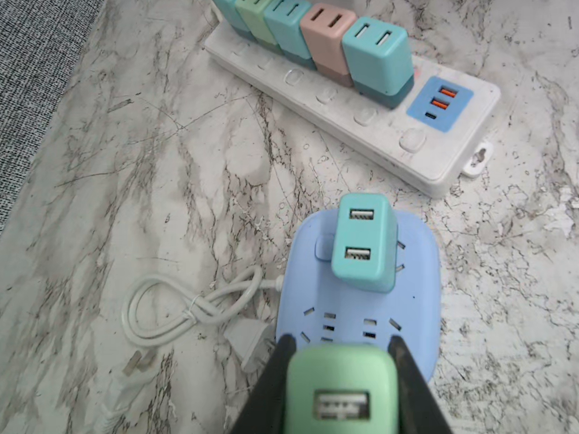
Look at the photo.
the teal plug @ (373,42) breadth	1.6 inches.
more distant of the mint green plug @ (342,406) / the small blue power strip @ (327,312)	The small blue power strip.
